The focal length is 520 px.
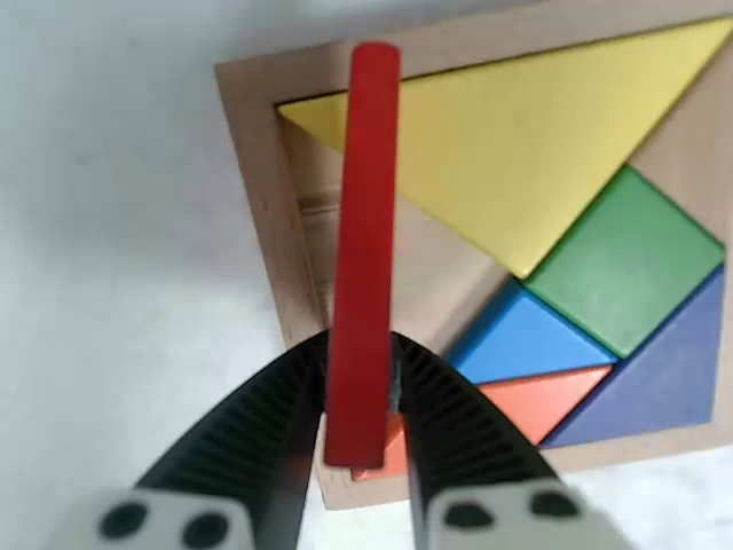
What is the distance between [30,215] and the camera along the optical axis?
0.12 metres

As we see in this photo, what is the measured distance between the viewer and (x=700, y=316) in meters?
0.14

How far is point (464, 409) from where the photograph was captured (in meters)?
0.10

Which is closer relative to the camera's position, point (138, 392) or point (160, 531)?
point (160, 531)

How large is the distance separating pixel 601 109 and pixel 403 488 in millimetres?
115

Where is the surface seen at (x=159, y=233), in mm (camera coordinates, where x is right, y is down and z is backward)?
(-50, -8, -129)

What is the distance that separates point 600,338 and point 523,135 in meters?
0.06

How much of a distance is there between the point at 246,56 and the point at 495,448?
96 mm

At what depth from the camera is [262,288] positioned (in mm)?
140

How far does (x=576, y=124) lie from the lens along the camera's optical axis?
0.12 metres

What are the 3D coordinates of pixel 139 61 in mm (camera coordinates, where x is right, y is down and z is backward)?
(-49, -46, -116)

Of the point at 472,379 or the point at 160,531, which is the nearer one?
the point at 160,531

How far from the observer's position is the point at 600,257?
13.6 centimetres

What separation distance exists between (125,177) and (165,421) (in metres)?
0.07

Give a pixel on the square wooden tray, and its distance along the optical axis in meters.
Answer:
(258, 206), 0.126 meters

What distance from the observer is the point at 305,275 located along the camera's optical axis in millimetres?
133

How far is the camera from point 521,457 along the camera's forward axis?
8.7cm
